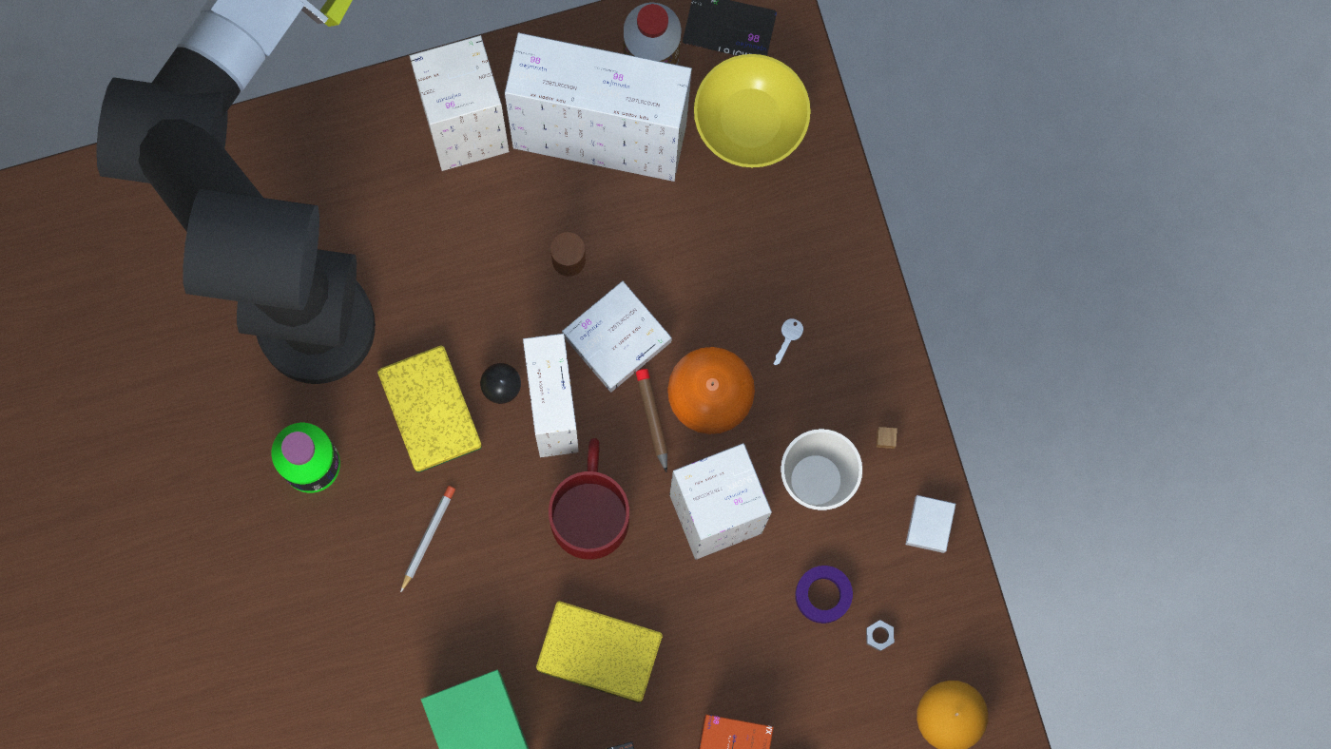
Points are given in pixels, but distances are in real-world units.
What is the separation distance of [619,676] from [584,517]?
0.532 feet

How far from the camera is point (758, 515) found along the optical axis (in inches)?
106.45

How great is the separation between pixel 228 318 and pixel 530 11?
2.793ft

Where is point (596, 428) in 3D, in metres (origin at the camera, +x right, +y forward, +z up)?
(-0.068, 2.912, -0.053)

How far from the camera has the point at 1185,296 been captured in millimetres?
3591

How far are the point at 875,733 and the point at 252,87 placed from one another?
1.238 metres

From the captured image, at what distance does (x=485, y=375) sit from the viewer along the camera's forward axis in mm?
2886

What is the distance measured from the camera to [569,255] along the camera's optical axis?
2.881 meters

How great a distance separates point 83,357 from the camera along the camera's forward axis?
2.915 m

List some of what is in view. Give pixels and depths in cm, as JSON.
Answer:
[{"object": "mug", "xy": [589, 511], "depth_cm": 289.5}, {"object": "box", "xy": [616, 336], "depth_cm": 289.8}]

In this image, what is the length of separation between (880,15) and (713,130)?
750mm

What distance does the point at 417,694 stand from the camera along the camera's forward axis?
2.869 meters

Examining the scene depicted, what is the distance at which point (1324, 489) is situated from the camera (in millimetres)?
3557

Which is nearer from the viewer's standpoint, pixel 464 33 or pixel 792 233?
pixel 792 233

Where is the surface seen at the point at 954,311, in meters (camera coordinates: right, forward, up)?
(0.348, 3.583, 0.076)

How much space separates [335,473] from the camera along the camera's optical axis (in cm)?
287.9

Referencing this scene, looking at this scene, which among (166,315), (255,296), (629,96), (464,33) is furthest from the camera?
(464,33)

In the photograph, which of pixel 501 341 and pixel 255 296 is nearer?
pixel 255 296
